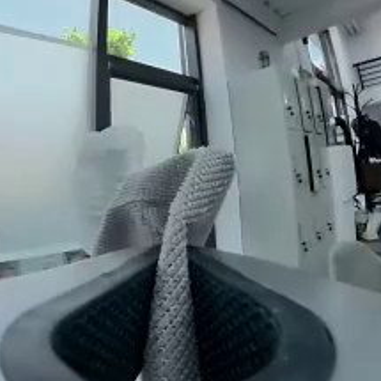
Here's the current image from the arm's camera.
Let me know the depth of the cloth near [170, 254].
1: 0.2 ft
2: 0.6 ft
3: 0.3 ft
3: 0.3 ft
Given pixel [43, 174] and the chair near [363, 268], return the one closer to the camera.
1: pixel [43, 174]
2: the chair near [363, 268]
2: the chair near [363, 268]
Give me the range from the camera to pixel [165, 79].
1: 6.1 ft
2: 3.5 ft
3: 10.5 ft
1: 6.1 ft
